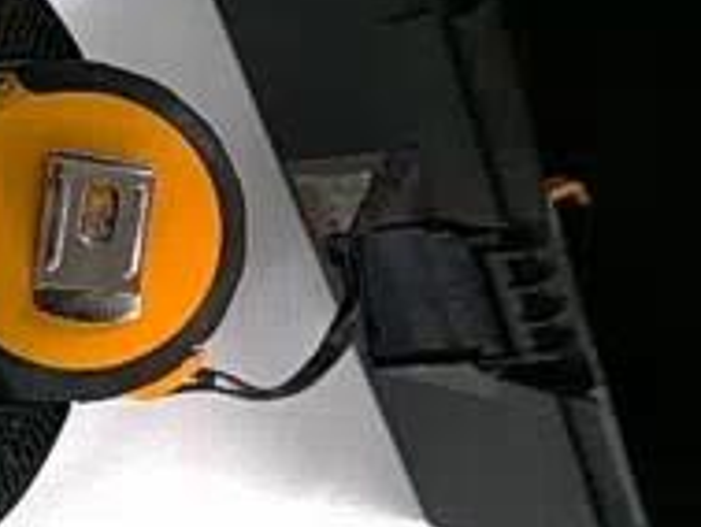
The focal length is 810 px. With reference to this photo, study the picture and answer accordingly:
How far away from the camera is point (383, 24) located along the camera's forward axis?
253 mm

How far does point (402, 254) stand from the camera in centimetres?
30.3

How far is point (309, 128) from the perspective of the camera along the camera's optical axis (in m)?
0.33

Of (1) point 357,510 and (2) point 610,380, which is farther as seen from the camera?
(2) point 610,380

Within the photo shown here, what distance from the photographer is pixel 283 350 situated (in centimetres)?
36.9

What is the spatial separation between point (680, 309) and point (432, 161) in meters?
0.23

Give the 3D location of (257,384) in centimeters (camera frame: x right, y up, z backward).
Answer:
(-4.2, -5.4, -36.0)

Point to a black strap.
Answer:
(328,350)

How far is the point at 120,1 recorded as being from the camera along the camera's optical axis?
0.30m

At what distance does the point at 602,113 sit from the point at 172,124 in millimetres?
304

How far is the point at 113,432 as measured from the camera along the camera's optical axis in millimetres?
316

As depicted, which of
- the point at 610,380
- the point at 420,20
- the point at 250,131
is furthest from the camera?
the point at 610,380

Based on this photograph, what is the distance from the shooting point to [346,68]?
28.5 centimetres

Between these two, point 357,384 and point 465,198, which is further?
point 357,384

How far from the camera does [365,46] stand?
0.27 m

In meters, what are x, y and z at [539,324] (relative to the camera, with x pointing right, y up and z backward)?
(0.064, -0.021, -0.276)

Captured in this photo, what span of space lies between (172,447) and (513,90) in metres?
0.20

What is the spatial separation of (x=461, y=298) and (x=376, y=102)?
7.7 cm
